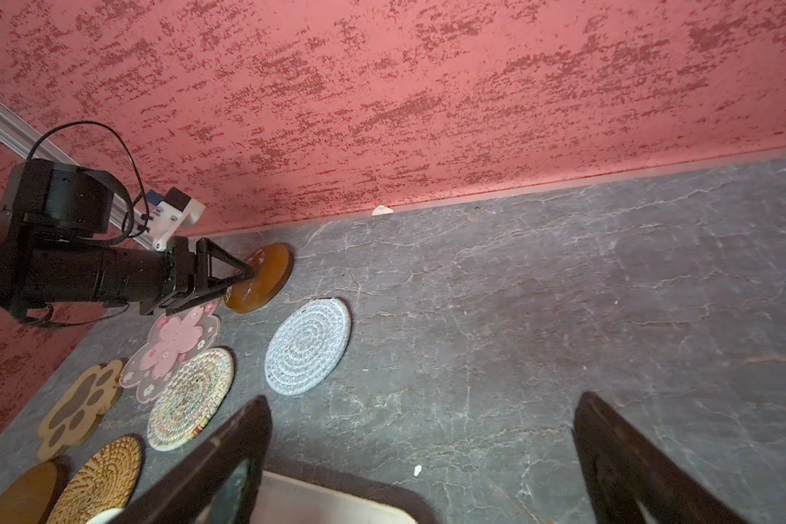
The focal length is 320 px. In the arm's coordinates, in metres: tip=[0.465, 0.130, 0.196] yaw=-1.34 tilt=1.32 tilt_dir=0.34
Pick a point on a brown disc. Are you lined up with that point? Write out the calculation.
Brown disc: at (252, 293)
Going straight down, the gripper lands at: (517, 516)
Error right in the image ≈ -0.306 m
Error up in the image ≈ 0.241 m
Image right, in the arm's axes = (cos(yaw), sin(yaw)) = (cos(-1.34), sin(-1.34)) = (0.229, -0.973)
Image up, in the arm's axes = (-sin(yaw), cos(yaw)) = (0.973, 0.229)
Move = error right × image right + error up × image up = -0.306 × (0.229, -0.973) + 0.241 × (0.973, 0.229) = (0.164, 0.353) m
New position = tip + move = (0.465, 0.130) + (0.164, 0.353) = (0.629, 0.483) m
Length of the move = √(0.164² + 0.353²) = 0.389 m
Lined up (within 0.02 m)? 0.389 ≥ 0.02, so no
